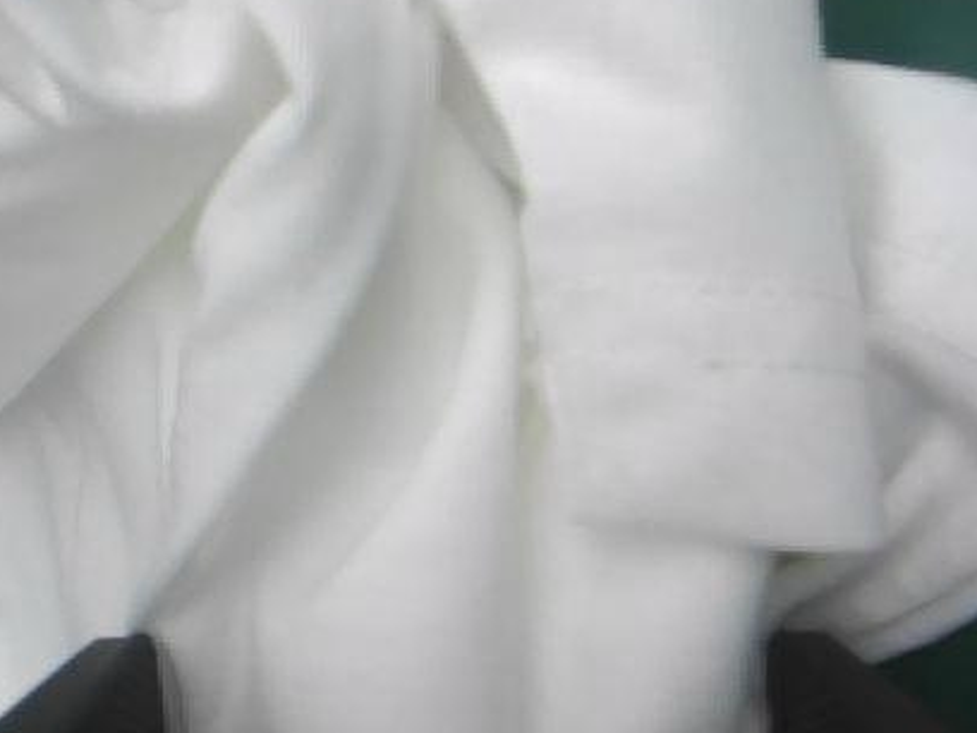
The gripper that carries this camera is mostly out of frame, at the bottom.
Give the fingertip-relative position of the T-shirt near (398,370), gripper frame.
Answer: 0.5 centimetres to the left, 3.7 centimetres up and 0.2 centimetres forward.
